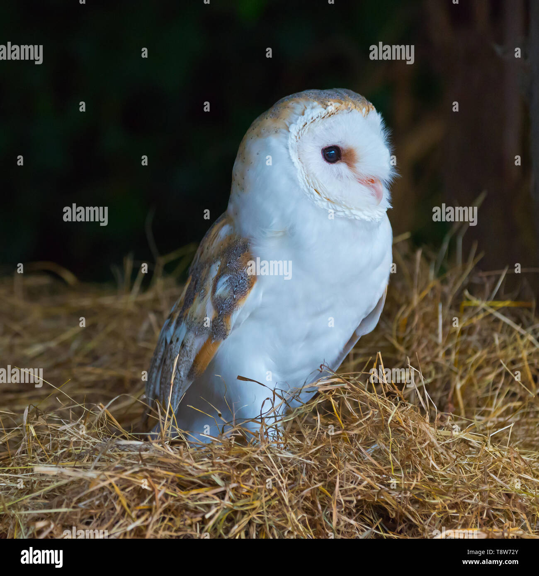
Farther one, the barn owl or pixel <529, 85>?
pixel <529, 85>
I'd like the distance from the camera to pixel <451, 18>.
~96.7 cm
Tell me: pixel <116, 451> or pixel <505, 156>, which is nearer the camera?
pixel <116, 451>
